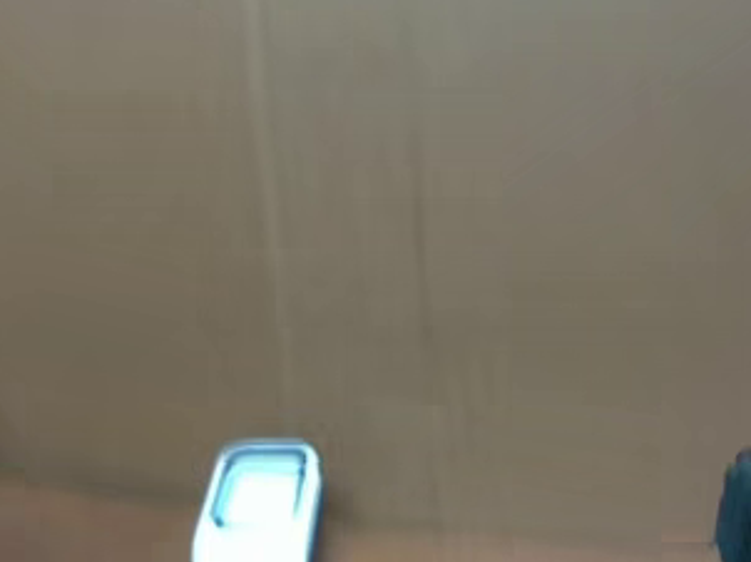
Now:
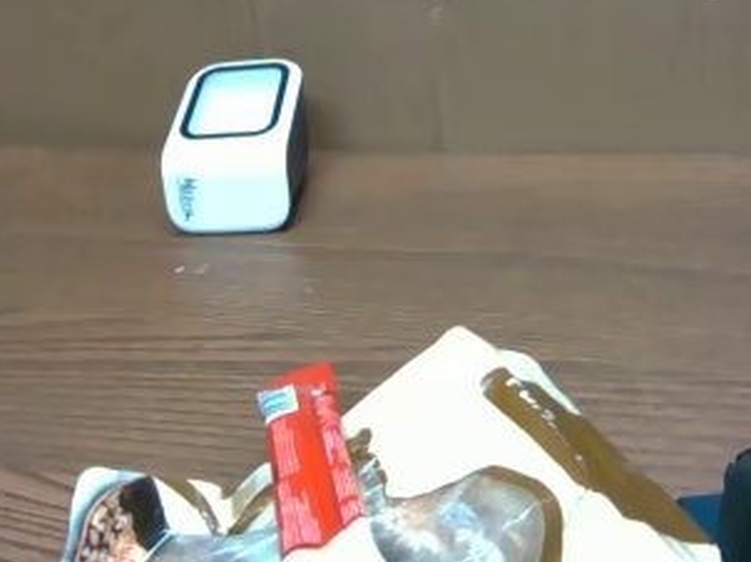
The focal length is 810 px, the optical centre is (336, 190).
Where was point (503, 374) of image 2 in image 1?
out of view
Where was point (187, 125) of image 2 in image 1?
[217, 510]
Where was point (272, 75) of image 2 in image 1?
[293, 463]
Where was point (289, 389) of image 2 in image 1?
out of view
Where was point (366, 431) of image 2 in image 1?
out of view
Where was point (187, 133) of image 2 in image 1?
[217, 518]
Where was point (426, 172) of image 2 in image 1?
[428, 559]
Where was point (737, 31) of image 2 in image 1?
[694, 455]
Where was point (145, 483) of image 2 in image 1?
out of view
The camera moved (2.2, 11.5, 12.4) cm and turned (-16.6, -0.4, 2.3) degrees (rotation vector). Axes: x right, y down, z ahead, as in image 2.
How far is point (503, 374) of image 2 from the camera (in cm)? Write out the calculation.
Same point in image 1: out of view, so can't triangulate
Depth by eye ~ 29.0 cm
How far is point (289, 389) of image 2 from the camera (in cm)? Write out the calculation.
Same point in image 1: out of view, so can't triangulate
Depth by eye ~ 33.1 cm
